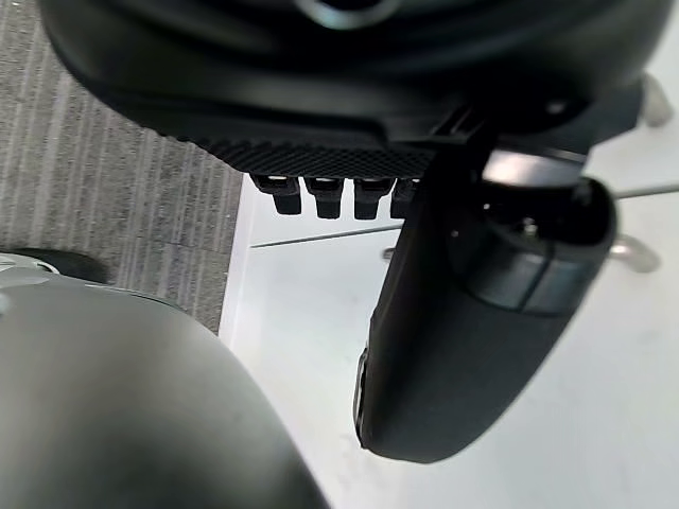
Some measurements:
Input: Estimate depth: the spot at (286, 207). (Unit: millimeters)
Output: The camera is 147 millimeters from the spot at (286, 207).
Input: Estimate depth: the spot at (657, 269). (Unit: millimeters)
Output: The camera is 111 millimeters from the spot at (657, 269).
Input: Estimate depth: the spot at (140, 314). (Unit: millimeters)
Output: The camera is 64 millimeters from the spot at (140, 314).
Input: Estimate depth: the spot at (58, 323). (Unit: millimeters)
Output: The camera is 57 millimeters from the spot at (58, 323).
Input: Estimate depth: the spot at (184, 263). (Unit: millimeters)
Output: The camera is 567 millimeters from the spot at (184, 263).
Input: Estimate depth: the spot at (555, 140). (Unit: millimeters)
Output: The camera is 47 millimeters from the spot at (555, 140).
